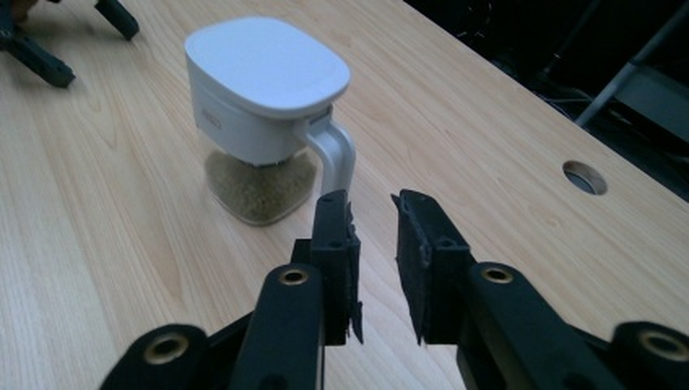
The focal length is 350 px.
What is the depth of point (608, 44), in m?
1.72
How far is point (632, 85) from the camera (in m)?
1.38
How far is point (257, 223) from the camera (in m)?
0.26
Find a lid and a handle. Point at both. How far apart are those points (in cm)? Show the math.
Lid: at (273, 70), depth ~ 19.1 cm
Handle: at (317, 130), depth ~ 19.8 cm
Offset in the image plane ~ 3.9 cm
Depth offset = 19.8 - 19.1 = 0.7 cm
Total distance = sqrt(offset in the image plane**2 + depth offset**2) = sqrt(3.9**2 + 0.7**2) = 4.0 cm
